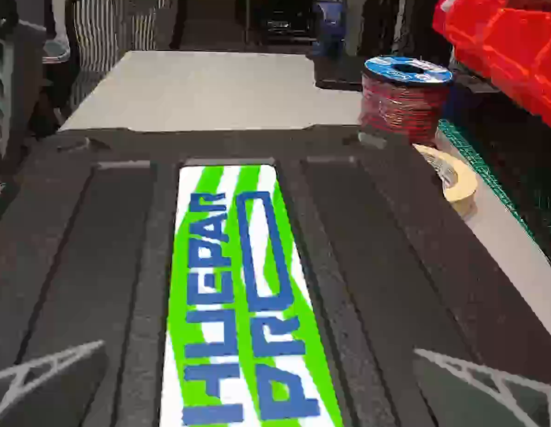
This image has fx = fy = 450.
The distance from the camera to pixel (77, 172) comes out to 19.3 cm.
Compared with pixel (438, 359), pixel (52, 161) is farther from the lens by 9.8 cm.
Depth comparison of pixel (421, 348) and pixel (31, 240): the farther is pixel (31, 240).
